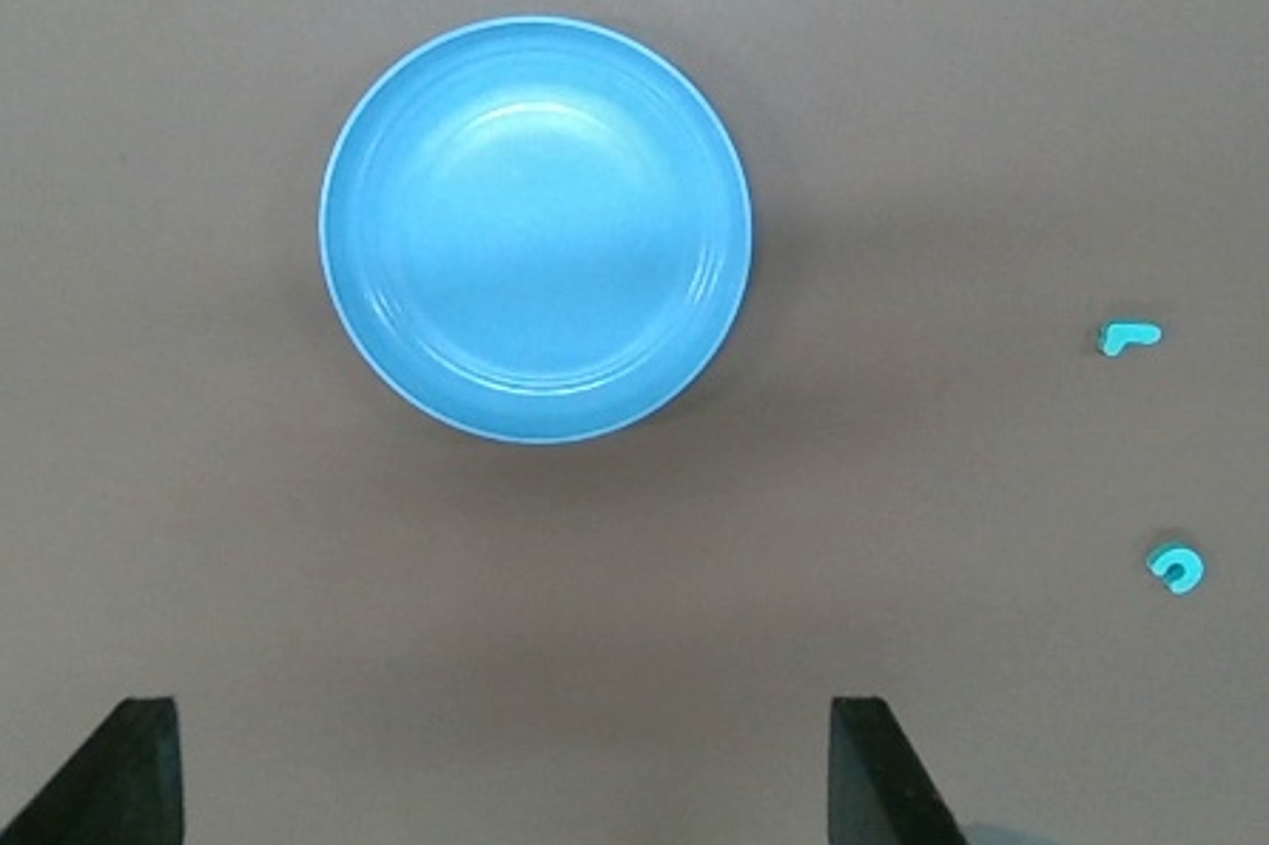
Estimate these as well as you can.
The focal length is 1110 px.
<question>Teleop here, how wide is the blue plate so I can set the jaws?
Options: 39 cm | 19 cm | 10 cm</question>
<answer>19 cm</answer>
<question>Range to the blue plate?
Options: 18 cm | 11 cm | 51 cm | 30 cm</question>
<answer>51 cm</answer>
